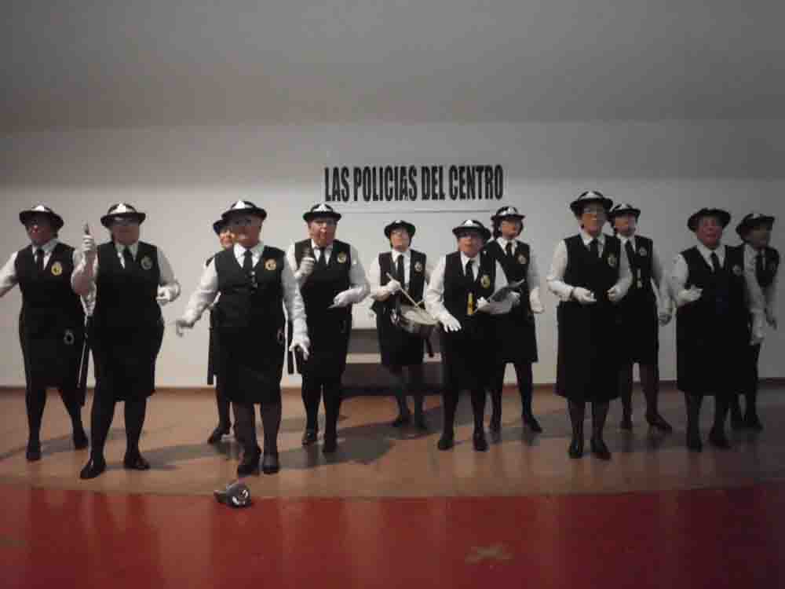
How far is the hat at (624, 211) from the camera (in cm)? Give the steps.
Opposite edges: (609, 213), (640, 210)
Real span ~ 23.5 cm
Span in pixels = sqrt((640 - 609)**2 + (213 - 210)**2) = 31 px
Focal length ~ 590 px
Depth = focal length * real span / span in pixels = 590 * 23.5 / 31 = 447.3 cm
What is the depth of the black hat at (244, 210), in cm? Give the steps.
Opposite edges: (221, 214), (267, 213)
Real span ~ 27.4 cm
Span in pixels = sqrt((267 - 221)**2 + (214 - 213)**2) = 46 px
Depth = focal length * real span / span in pixels = 590 * 27.4 / 46 = 351.4 cm
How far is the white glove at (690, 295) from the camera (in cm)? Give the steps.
Opposite edges: (675, 299), (702, 291)
Real span ~ 18.2 cm
Span in pixels = sqrt((702 - 675)**2 + (299 - 291)**2) = 28 px
Depth = focal length * real span / span in pixels = 590 * 18.2 / 28 = 383.5 cm
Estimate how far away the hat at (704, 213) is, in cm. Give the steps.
Opposite edges: (687, 221), (731, 216)
Real span ~ 29.8 cm
Span in pixels = sqrt((731 - 687)**2 + (221 - 216)**2) = 44 px
Depth = focal length * real span / span in pixels = 590 * 29.8 / 44 = 399.6 cm
